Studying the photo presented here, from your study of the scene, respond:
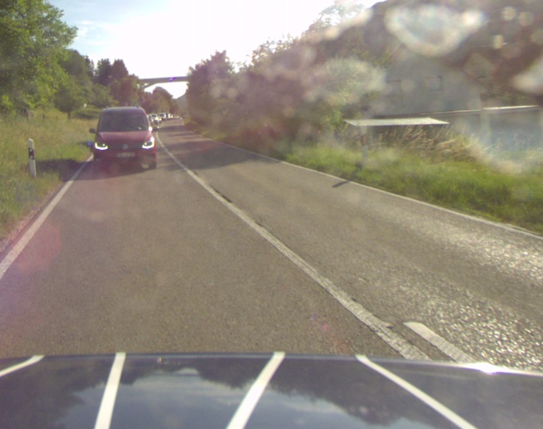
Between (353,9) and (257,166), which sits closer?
(257,166)

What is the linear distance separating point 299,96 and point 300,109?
60cm

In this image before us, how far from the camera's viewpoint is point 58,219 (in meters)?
7.12

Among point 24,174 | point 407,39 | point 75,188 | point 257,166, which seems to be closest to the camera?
point 75,188

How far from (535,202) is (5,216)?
25.5ft

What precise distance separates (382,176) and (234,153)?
7923 millimetres

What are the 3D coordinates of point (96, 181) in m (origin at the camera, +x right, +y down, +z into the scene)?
(-4.30, -0.70, 11.16)

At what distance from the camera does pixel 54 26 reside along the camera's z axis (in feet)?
77.4

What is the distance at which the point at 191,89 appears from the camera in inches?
2079

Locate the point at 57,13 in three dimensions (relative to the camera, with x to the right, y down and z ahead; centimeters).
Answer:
(-1178, -1116, 2325)

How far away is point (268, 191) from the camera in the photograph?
32.3 feet

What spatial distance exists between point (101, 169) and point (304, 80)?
10.3m

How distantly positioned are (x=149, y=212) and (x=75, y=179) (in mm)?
4814

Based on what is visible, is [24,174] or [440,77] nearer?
[24,174]

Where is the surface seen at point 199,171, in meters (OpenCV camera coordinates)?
(-1.94, -1.11, 12.87)

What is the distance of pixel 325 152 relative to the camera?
15.7m

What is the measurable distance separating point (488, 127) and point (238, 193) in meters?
25.6

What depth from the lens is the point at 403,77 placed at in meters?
40.4

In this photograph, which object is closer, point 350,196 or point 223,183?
point 350,196

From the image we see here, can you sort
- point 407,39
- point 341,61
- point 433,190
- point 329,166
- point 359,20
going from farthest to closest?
point 407,39, point 359,20, point 341,61, point 329,166, point 433,190

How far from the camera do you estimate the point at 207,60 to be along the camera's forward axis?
5334 centimetres

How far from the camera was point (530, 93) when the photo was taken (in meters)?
47.0

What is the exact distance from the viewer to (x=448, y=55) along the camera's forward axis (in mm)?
39178
